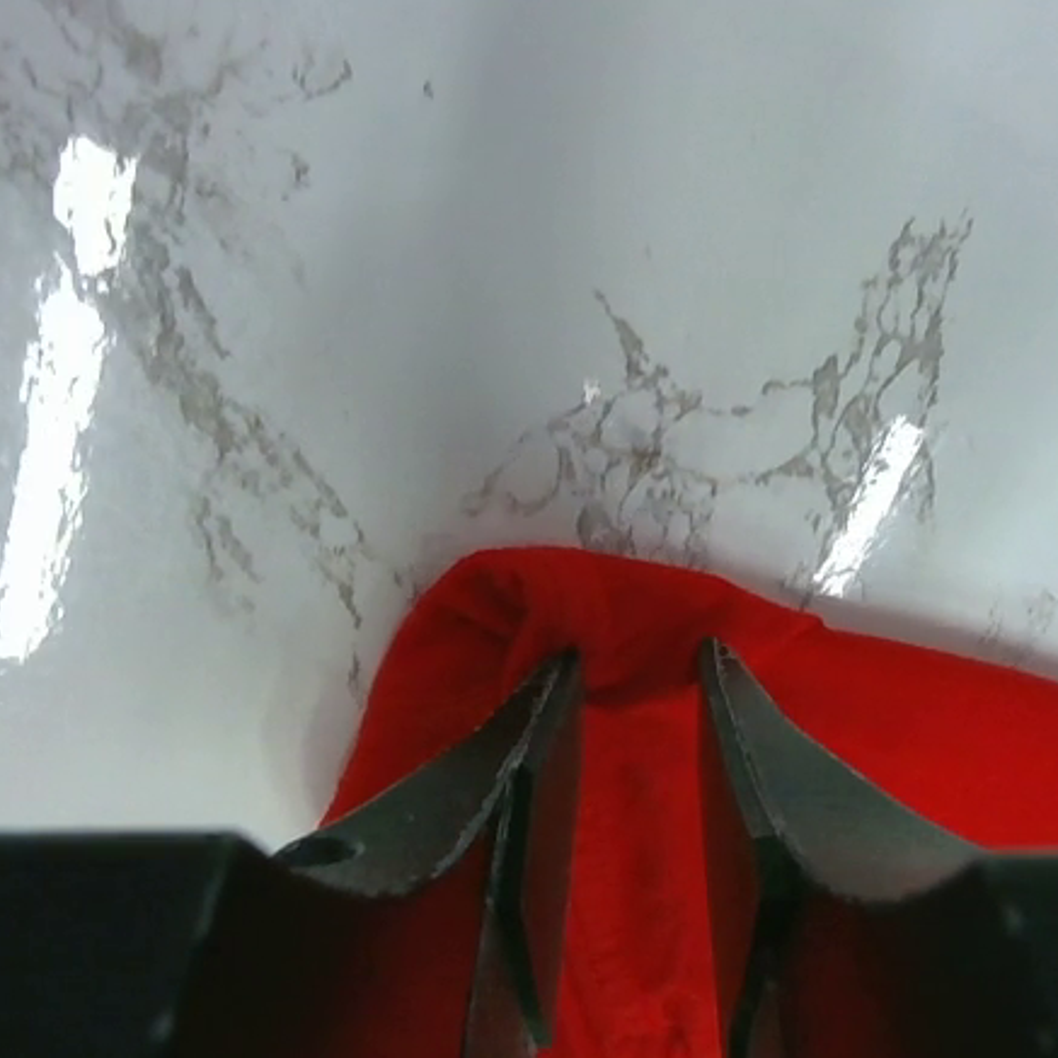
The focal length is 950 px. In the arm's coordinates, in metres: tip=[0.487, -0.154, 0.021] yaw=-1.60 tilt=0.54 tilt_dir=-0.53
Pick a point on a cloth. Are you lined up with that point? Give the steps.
Cloth: pixel (1018, 744)
Going straight down, the gripper lands at: (625, 658)
Gap right in the picture ~ 0.077 m
Gap up in the picture ~ -0.031 m
Picture right, in the arm's axes = (cos(yaw), sin(yaw)) = (cos(-1.60), sin(-1.60)) = (-0.029, -1.000)
Picture up, in the arm's axes = (-sin(yaw), cos(yaw)) = (1.000, -0.029)
Move = gap right * picture right + gap up * picture up = 0.077 * (-0.029, -1.000) + (-0.031) * (1.000, -0.029) = (-0.033, -0.076) m
Goal = tip + move = (0.487, -0.154) + (-0.033, -0.076) = (0.454, -0.230) m
Length of the move = sqrt((-0.033)**2 + (-0.076)**2) = 0.083 m
Lined up (within 0.02 m)? 0.083 >= 0.02, so no
